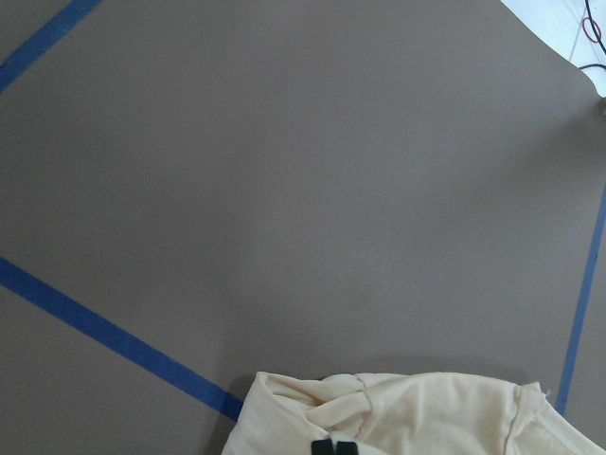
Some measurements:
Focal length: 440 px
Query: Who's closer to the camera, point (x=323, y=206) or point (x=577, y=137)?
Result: point (x=323, y=206)
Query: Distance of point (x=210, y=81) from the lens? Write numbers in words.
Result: twenty-six centimetres
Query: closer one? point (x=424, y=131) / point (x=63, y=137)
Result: point (x=63, y=137)
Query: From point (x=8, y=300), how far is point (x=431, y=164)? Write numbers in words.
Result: twenty-six centimetres
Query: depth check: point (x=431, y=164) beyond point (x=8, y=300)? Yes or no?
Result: yes
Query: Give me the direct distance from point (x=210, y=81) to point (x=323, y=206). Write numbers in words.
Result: ten centimetres
